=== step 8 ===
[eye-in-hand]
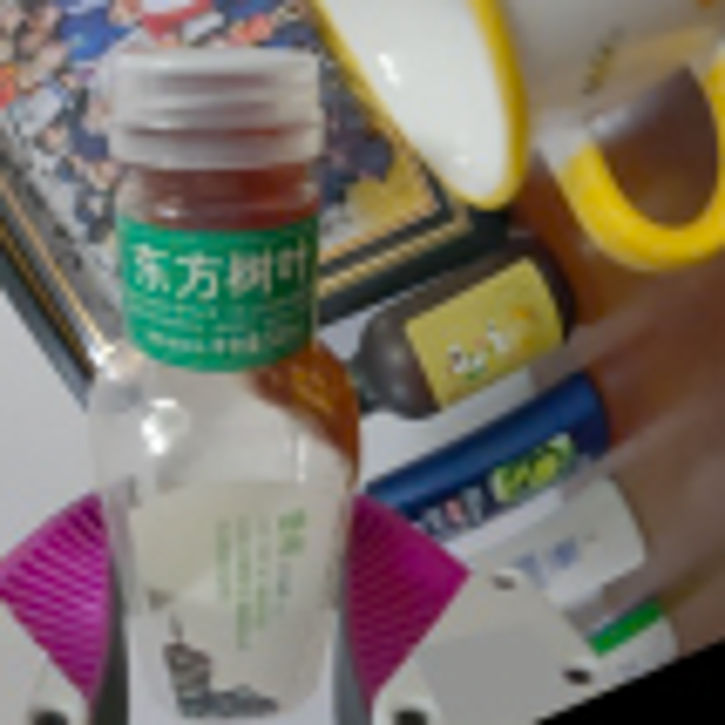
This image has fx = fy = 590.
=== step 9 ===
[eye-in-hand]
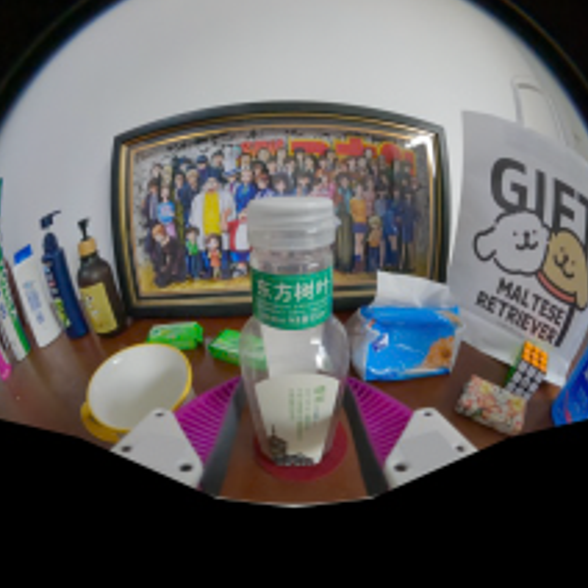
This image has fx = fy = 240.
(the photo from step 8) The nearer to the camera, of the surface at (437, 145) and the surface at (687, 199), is the surface at (437, 145).
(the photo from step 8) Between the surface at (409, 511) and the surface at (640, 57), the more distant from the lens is the surface at (409, 511).
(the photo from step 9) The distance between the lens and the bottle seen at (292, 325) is 4.3 inches.
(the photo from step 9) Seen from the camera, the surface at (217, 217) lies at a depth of 13.6 inches.
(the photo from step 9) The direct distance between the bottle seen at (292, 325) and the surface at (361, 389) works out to 2.3 inches.
